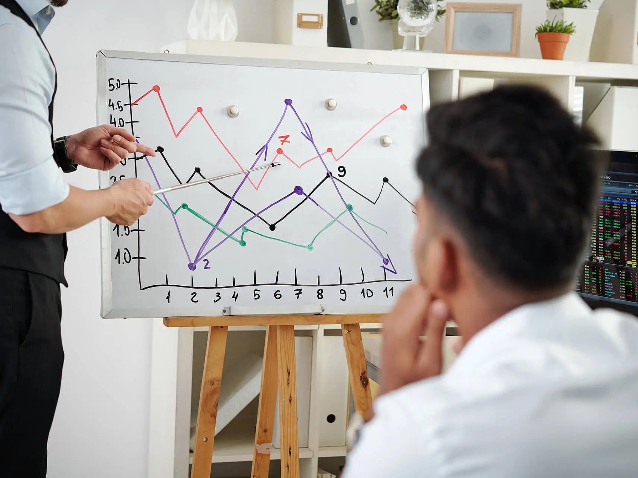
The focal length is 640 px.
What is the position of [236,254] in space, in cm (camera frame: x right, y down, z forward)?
(-19, 4, 150)

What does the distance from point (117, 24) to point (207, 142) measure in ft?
2.99

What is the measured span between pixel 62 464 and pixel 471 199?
2.18 m

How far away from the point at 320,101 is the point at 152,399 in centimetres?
124

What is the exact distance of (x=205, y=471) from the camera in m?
1.51

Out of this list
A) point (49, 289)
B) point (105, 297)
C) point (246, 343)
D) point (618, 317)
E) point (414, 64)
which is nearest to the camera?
point (618, 317)

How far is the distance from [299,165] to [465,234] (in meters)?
1.02

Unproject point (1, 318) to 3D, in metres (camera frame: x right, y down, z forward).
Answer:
(-0.56, 0.14, 1.14)

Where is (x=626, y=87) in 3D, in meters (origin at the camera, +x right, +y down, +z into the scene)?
(1.02, -0.50, 2.13)

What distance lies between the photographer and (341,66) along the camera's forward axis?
1.62 metres

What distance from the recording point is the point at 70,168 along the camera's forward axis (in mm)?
1483

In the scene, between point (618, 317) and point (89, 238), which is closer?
point (618, 317)

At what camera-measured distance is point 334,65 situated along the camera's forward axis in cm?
162

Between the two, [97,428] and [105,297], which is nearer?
[105,297]

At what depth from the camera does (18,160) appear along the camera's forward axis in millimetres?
1051

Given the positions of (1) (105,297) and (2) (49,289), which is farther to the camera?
(1) (105,297)

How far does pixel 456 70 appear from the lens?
2029mm

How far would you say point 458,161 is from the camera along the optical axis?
0.55 metres

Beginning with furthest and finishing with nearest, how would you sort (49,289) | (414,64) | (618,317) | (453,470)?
1. (414,64)
2. (49,289)
3. (618,317)
4. (453,470)

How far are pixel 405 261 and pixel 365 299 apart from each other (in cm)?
14

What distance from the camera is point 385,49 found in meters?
2.30

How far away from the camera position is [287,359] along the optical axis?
1504 millimetres

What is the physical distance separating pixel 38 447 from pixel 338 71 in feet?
3.55
